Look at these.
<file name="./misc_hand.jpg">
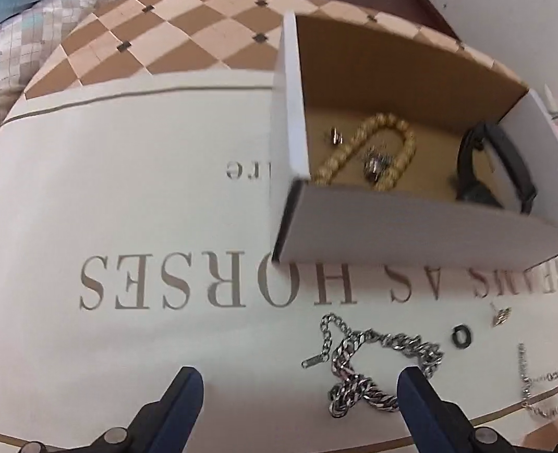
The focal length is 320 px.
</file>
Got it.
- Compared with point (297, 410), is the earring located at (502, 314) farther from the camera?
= yes
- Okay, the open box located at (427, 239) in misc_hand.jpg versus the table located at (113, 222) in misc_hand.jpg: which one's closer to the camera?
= open box
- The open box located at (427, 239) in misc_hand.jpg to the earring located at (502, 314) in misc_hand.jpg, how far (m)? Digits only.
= 0.094
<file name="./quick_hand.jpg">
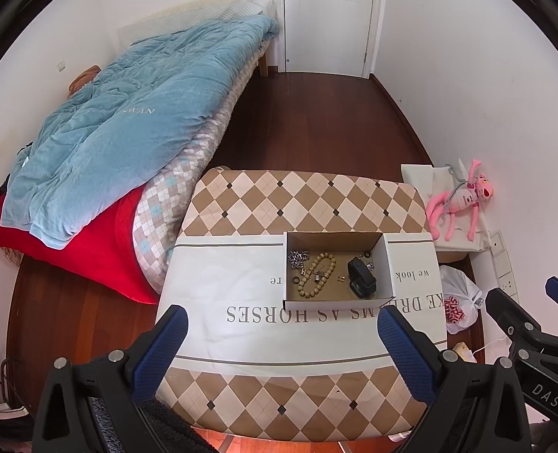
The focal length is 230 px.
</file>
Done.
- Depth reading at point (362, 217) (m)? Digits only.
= 0.488
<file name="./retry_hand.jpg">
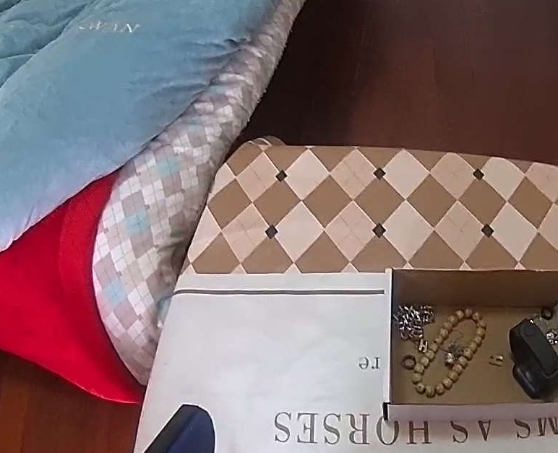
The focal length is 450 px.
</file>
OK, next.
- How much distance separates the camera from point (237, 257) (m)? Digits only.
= 0.498
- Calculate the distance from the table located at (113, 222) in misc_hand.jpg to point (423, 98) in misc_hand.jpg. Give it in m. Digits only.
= 0.212
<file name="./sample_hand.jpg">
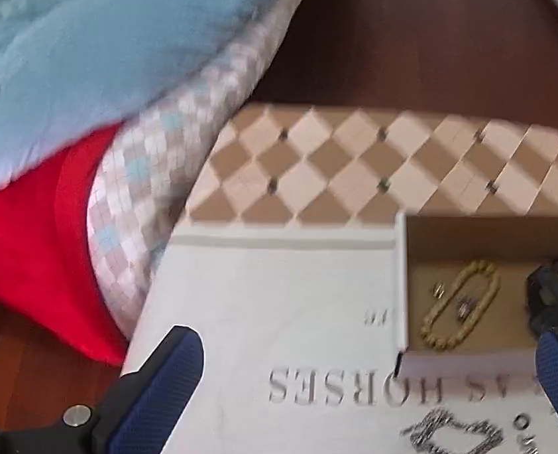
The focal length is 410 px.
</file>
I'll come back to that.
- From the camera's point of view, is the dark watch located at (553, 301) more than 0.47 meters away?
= no
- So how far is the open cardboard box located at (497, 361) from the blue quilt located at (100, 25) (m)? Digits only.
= 0.566
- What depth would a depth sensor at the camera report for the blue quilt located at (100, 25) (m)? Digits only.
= 0.448
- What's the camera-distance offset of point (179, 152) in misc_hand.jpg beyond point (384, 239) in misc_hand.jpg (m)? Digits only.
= 0.050
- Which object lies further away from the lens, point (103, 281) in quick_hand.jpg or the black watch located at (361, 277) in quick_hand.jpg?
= point (103, 281) in quick_hand.jpg
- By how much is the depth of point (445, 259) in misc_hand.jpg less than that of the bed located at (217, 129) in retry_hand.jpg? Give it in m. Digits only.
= 0.496
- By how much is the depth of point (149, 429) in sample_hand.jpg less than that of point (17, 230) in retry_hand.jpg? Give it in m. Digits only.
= 0.401
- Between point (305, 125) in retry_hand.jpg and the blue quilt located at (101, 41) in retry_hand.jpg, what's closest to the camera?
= blue quilt located at (101, 41) in retry_hand.jpg
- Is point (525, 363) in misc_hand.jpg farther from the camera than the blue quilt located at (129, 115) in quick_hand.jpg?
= no
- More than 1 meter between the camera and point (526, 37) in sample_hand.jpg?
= yes
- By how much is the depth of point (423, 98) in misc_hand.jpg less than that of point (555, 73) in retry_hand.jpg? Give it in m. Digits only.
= 1.066
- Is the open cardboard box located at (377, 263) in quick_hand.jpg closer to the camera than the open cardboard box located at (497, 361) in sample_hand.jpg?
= no
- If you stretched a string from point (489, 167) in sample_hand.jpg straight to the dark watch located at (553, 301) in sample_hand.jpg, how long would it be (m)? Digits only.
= 0.205
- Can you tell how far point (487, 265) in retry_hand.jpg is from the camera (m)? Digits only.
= 0.427
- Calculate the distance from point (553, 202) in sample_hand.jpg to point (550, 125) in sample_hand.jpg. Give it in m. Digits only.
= 0.925
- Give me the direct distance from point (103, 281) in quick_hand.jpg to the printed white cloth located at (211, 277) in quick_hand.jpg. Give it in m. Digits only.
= 0.469
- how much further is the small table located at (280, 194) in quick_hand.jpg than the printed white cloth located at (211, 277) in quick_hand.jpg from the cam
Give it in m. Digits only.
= 0.102
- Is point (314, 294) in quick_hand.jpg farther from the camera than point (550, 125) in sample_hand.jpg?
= no
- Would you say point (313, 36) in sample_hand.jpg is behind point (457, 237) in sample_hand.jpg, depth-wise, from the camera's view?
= yes
